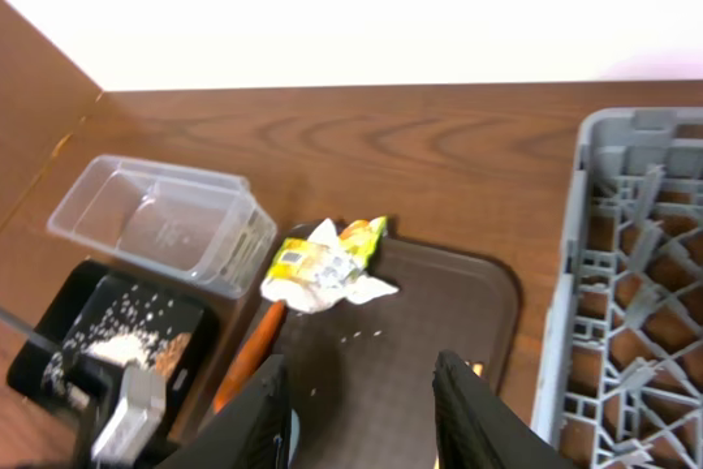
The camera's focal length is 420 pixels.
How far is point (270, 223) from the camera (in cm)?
54.5
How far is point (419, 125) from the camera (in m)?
0.570
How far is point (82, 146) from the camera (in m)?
0.864
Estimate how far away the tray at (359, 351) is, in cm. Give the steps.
Real size ≈ 24.0 cm
Edges: (280, 353), (507, 353)
Apparent size = 507 − 280 = 227 px
Distance from the camera = focal length × real size / apparent size = 420 × 24.0 / 227 = 44.4 cm
